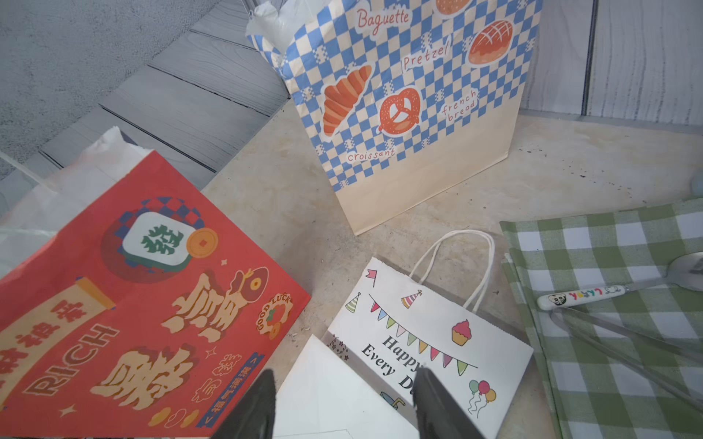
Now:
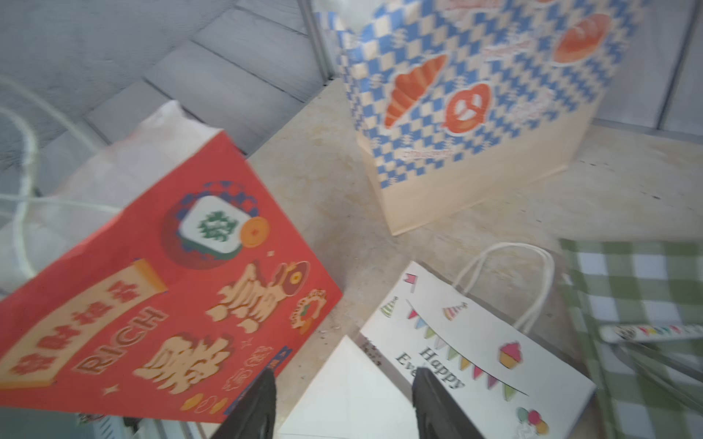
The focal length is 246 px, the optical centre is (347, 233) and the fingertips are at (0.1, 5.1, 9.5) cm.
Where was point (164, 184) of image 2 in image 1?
[99, 204]
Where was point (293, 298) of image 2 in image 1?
[255, 304]
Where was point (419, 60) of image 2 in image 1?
[345, 72]
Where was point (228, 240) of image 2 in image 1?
[175, 253]
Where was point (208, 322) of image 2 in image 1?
[165, 334]
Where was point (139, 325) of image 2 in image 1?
[89, 343]
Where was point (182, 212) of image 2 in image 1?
[123, 230]
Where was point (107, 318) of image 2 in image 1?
[54, 339]
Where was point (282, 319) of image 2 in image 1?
[247, 326]
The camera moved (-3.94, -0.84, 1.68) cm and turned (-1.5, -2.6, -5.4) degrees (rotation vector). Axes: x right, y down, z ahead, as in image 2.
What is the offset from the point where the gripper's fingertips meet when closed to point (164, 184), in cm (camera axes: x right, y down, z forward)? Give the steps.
Match in image 1: (99, 204)
Lens distortion: small
With the camera's turn undone = (99, 204) rotated by (1.5, 2.6, 5.4) degrees = (123, 177)
Parallax in x = 123 - 164 = -41 px
Pixels from centre = 123 - 347 = -224 px
Depth = (focal length * move right - pixels from centre * move ahead) / parallax = (246 * (-3.94) - (-224) * 1.68) / (-41) = (-969.24 - (-376.32)) / (-41) = -592.92 / (-41) = 14.5 cm
Right of the camera: about -10.8 cm
Down from the camera: about -2.7 cm
Offset = (right, down, depth) - fingertips = (-10.8, -2.7, 14.5) - (0.1, 5.1, 9.5) = (-10.9, -7.8, 5.0) cm
Would closing now pinch that exact spot? no
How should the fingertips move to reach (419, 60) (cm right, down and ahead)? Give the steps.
Match in image 1: (345, 72)
Lens distortion: small
With the camera's turn undone = (345, 72) rotated by (1.5, 2.6, 5.4) degrees = (372, 63)
Parallax in x = 372 - 419 = -47 px
Pixels from centre = 372 - 347 = 25 px
Depth = (focal length * move right - pixels from centre * move ahead) / parallax = (246 * (-3.94) - 25 * 1.68) / (-47) = (-969.24 - 42) / (-47) = -1011.24 / (-47) = 21.5 cm
Right of the camera: about 6.3 cm
Down from the camera: about -14.1 cm
Offset = (right, down, depth) - fingertips = (6.3, -14.1, 21.5) - (0.1, 5.1, 9.5) = (6.2, -19.2, 12.0) cm
Would closing now pinch that exact spot? no
